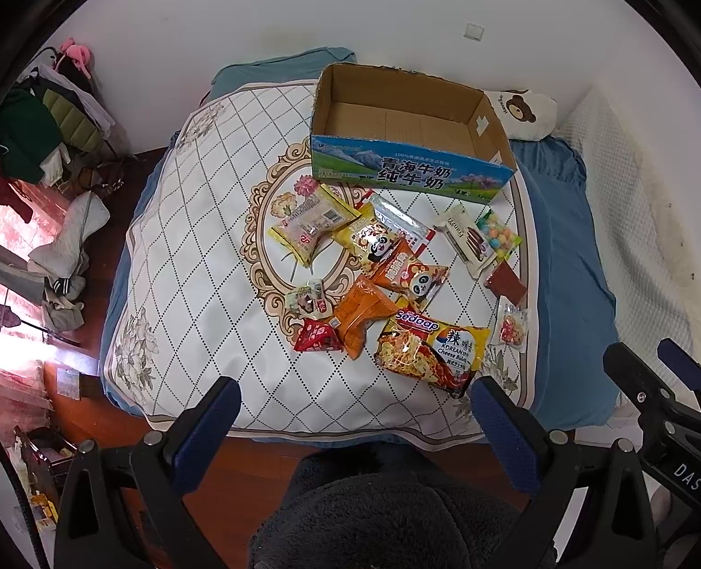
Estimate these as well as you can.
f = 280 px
Q1. Is the distance from the camera to point (150, 288) greater than the distance to point (486, 131)? Return a boolean.
A1. false

Q2. What's the depth to point (362, 242)?
A2. 10.0 inches

Q3. In this photo, does point (442, 133) lie less than 5.5 inches from the point the shot was taken from? Return a boolean.
A3. false

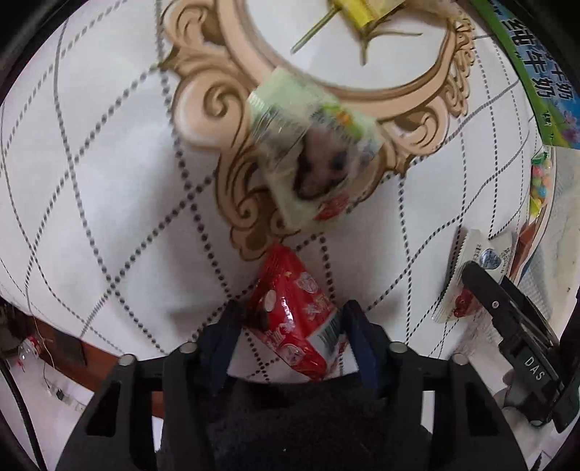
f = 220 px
Q4. What's the depth to point (283, 321)?
A4. 3.8 inches

Q5. In this photo, does point (242, 227) lie less than 7 inches from the point the shot was taken from? Return a boolean.
A5. true

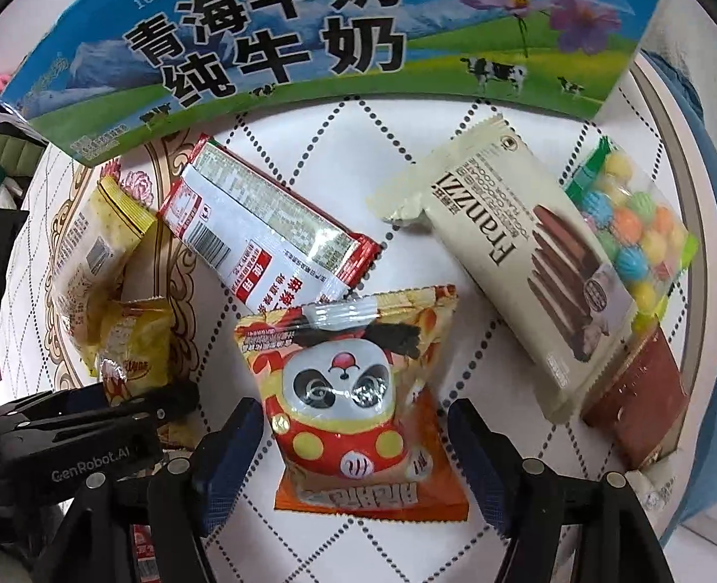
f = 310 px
Q6. What's the depth to point (300, 278)?
A6. 5.4 inches

Q7. In this photo, does point (181, 222) lie less than 13 inches from the point the shot was taken from? Return a boolean.
A7. true

